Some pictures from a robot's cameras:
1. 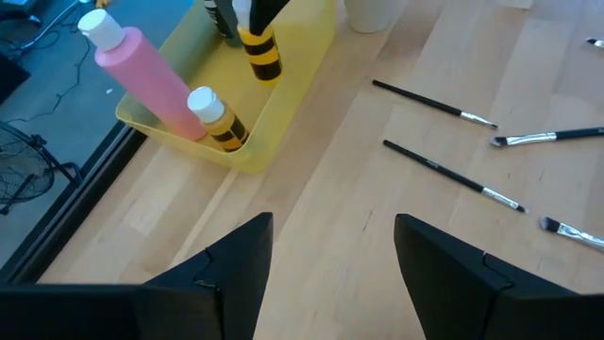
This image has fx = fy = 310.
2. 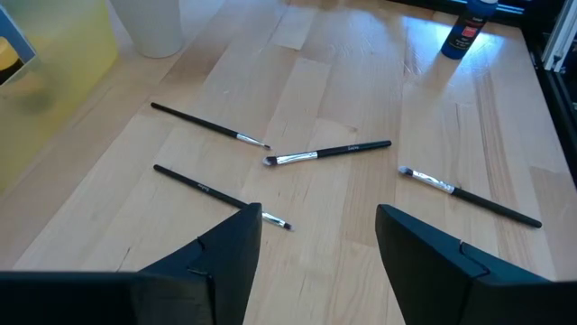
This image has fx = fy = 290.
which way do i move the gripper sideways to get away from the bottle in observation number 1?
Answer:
right
